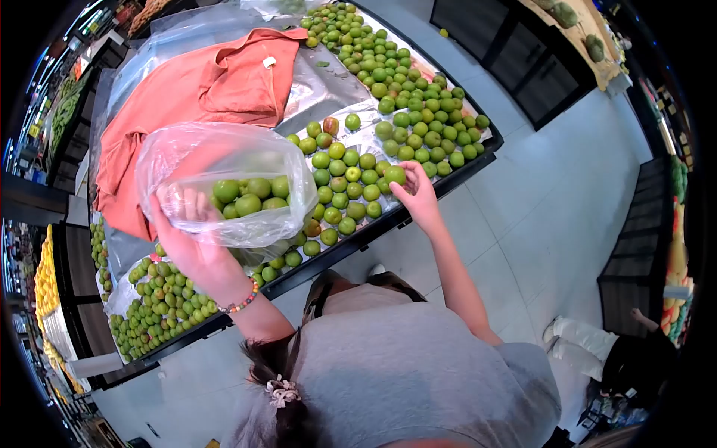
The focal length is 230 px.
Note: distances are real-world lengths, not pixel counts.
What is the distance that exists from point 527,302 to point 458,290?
1561mm

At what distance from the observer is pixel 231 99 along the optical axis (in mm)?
400

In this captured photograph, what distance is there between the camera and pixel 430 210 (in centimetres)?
36.4

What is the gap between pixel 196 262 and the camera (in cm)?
18.5

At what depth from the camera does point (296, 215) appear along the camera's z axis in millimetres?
250

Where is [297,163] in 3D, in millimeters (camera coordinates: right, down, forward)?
(-63, -70, 252)

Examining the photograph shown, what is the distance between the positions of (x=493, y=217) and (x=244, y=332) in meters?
1.611

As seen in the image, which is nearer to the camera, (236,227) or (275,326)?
(236,227)

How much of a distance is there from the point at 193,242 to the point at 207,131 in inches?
4.52

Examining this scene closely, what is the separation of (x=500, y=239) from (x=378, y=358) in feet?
5.152

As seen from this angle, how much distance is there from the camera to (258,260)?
30.3 centimetres

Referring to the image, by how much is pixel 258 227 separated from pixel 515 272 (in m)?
1.743

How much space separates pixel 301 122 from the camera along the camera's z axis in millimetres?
483

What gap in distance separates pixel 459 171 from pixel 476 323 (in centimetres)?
33.4

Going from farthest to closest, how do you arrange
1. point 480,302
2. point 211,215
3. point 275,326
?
point 480,302
point 275,326
point 211,215

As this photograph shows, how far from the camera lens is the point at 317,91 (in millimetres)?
466

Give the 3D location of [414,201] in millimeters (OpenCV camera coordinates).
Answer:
(100, -38, 368)

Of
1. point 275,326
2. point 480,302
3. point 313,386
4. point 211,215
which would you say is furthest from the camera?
point 480,302

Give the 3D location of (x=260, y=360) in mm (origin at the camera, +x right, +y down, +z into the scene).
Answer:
(-90, 133, 182)

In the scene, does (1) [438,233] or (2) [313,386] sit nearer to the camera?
(2) [313,386]

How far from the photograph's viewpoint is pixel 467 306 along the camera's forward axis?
13.67 inches

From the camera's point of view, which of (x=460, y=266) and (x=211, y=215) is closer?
(x=211, y=215)

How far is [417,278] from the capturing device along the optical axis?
1.362 m
